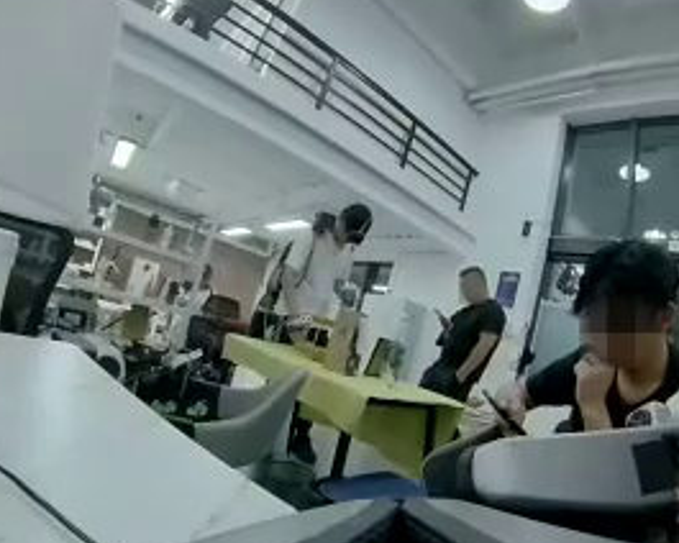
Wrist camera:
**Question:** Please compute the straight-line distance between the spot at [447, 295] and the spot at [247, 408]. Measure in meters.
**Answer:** about 4.2 m

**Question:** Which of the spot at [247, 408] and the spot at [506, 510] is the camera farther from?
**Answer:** the spot at [247, 408]

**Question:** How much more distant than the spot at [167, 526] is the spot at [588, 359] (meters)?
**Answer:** about 0.4 m

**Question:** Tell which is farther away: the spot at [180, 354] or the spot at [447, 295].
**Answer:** the spot at [447, 295]

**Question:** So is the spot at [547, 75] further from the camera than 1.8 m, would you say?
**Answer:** yes

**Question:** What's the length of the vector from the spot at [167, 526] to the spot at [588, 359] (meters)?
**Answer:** about 0.8 m

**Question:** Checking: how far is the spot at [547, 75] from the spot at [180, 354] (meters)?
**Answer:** about 5.1 m

